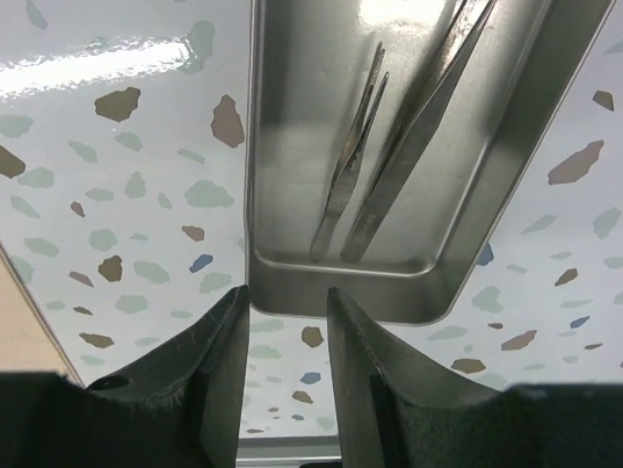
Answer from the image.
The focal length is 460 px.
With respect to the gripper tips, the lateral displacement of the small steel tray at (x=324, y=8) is 1.1 cm to the right.
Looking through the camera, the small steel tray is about 13.8 cm away.
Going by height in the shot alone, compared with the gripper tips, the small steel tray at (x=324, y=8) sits higher.
